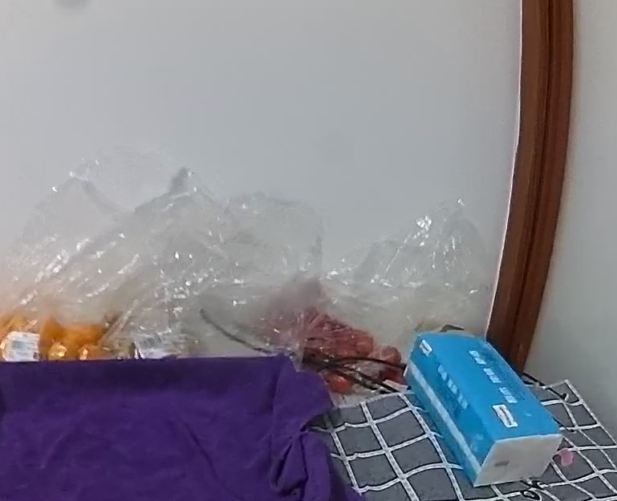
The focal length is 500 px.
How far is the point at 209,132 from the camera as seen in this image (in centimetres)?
56.9

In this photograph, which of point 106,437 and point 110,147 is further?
point 110,147

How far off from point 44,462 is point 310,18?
0.55 meters

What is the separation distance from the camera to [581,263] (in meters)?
0.58

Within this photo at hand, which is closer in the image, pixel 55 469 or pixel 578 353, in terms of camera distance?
pixel 55 469

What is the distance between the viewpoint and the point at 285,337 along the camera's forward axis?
494 millimetres

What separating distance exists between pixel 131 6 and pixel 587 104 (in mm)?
556

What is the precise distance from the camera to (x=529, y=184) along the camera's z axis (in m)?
0.63

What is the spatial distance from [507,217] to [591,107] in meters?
0.21

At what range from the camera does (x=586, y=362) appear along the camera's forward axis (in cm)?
54.8

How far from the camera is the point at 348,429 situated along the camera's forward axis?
1.402 feet

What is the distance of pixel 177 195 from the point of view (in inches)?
21.27

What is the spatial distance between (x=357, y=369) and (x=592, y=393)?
31.3 centimetres

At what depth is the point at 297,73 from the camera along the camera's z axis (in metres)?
0.57

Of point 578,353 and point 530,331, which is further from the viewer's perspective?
point 530,331

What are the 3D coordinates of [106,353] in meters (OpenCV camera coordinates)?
(-0.209, 0.102, 0.474)

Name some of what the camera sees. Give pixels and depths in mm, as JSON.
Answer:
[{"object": "purple-lined tray", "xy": [119, 438], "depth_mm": 387}]

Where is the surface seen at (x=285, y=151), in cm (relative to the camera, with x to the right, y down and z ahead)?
(-2.6, -12.1, 59.5)
